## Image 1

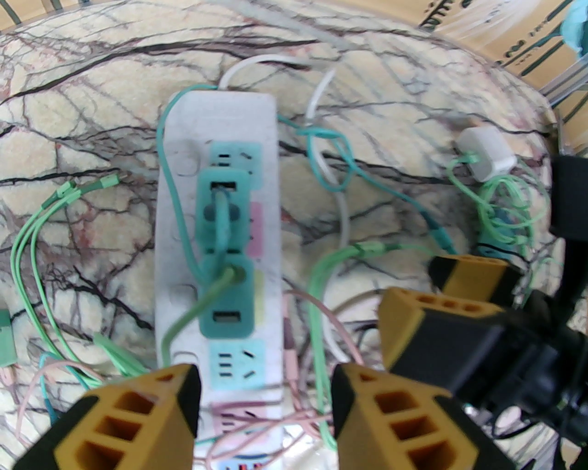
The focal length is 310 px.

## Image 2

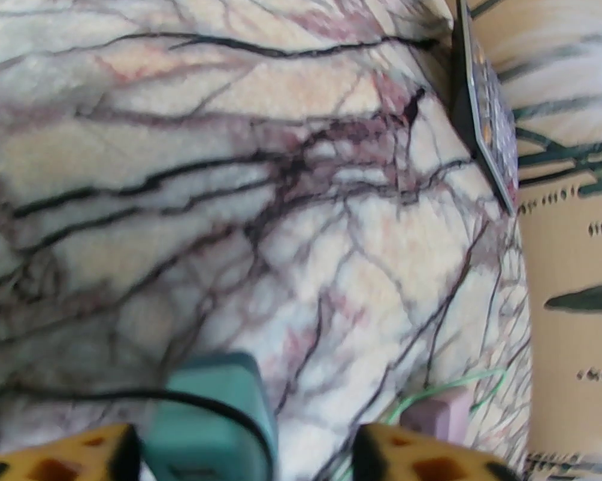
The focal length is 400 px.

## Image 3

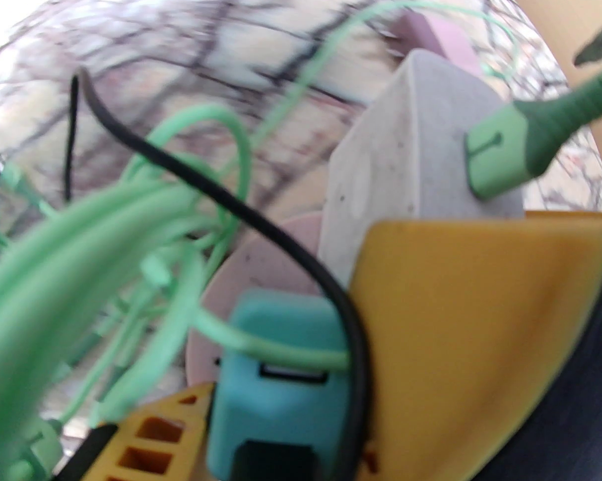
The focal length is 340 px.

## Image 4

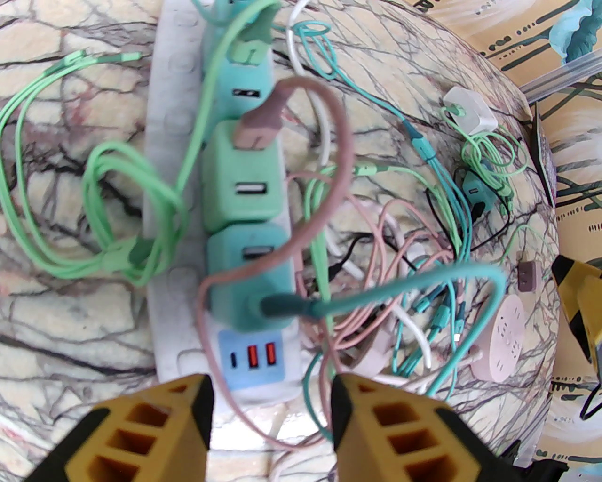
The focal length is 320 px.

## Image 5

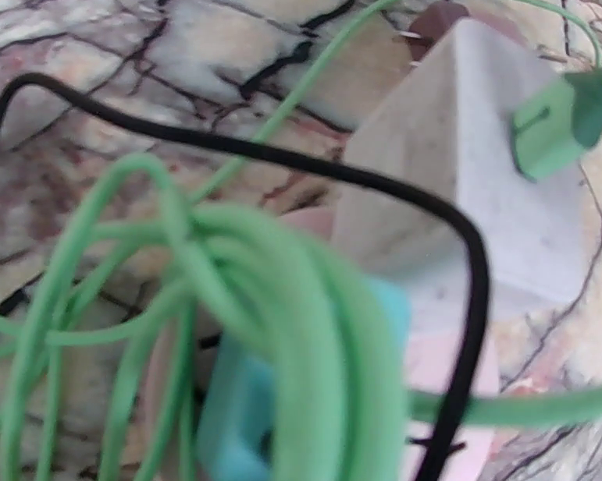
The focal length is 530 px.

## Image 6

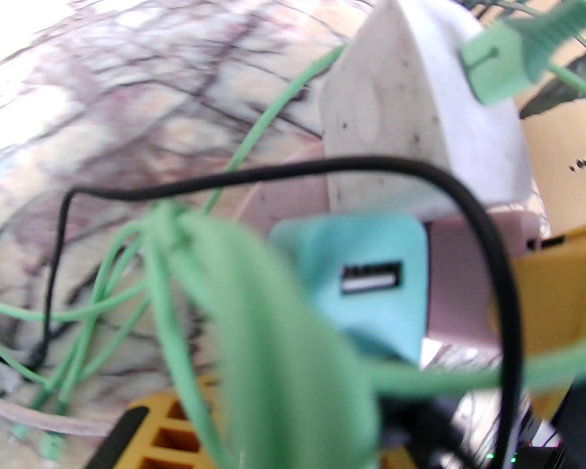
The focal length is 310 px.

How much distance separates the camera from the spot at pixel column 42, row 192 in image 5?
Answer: Approximately 137 mm.
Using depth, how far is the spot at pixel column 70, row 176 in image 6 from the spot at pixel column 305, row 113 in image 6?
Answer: 123 mm
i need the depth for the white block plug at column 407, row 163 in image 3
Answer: It's roughly 57 mm from the lens.
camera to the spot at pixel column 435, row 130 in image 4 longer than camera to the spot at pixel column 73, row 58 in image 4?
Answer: yes
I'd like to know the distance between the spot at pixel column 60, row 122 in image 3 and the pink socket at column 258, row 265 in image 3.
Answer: I'd say 111 mm.
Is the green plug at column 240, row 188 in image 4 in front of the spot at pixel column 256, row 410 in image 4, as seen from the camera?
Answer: yes
